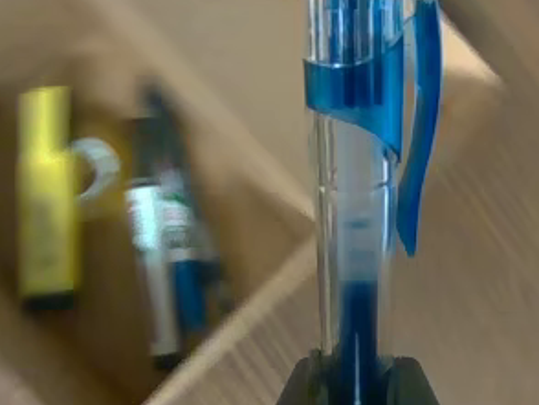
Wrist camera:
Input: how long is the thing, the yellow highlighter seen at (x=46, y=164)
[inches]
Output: close to 4.7in
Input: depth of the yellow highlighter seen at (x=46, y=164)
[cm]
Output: Estimated at 31.4cm.
